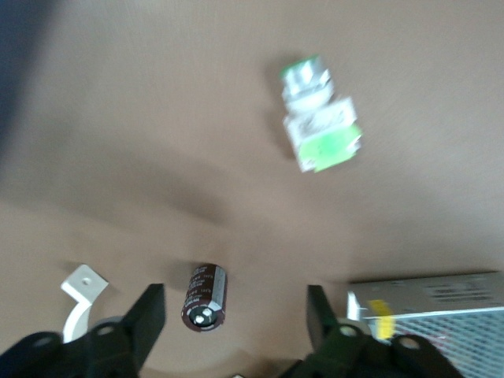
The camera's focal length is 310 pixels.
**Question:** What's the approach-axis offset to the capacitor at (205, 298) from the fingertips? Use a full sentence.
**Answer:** Along where the gripper points, the separation between its tips and the capacitor at (205, 298) is 1.5 in.

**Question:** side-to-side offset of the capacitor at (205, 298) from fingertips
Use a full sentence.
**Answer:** The horizontal offset in the image from the tool tip to the capacitor at (205, 298) is 0.9 in to the left.

